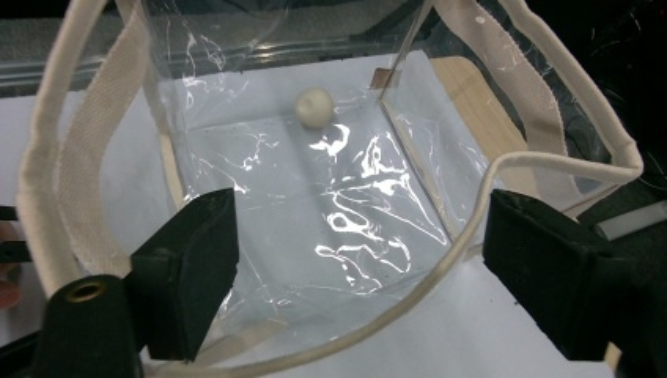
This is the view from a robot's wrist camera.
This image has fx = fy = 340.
Question: How wide should I open the fingers to get around the small white ball?
Answer: 1.7in.

